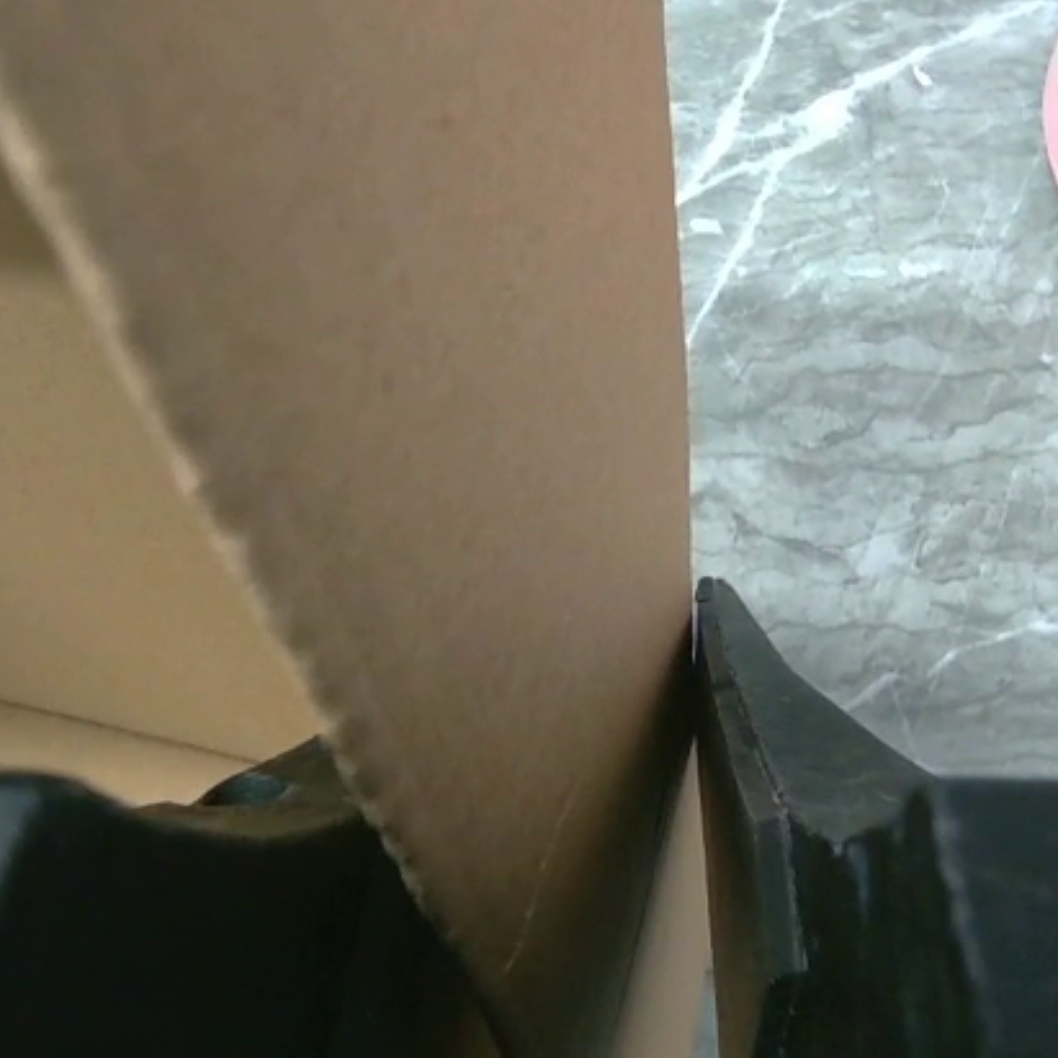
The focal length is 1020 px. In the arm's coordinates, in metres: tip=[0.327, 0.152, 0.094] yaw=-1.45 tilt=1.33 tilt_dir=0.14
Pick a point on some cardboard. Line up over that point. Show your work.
Cardboard: at (330, 127)
Going straight down, the gripper lands at: (619, 606)
Gap right in the image ≈ 0.001 m
Gap up in the image ≈ -0.012 m, ignoring height (the point only appears above the landing spot because of the viewpoint)
Image right, in the arm's axes = (cos(yaw), sin(yaw)) = (cos(-1.45), sin(-1.45)) = (0.121, -0.993)
Image up, in the arm's axes = (-sin(yaw), cos(yaw)) = (0.993, 0.121)
Move = gap right × image right + gap up × image up = 0.001 × (0.121, -0.993) + (-0.012) × (0.993, 0.121) = (-0.012, -0.002) m
New position = tip + move = (0.327, 0.152) + (-0.012, -0.002) = (0.315, 0.150) m
Length of the move = √((-0.012)² + (-0.002)²) = 0.012 m
Already lined up (within 0.02 m)? 0.012 < 0.02, so yes
